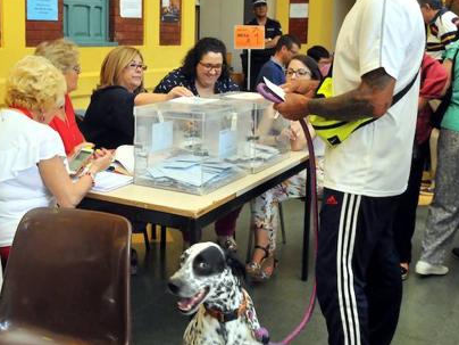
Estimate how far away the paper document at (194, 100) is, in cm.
313.7
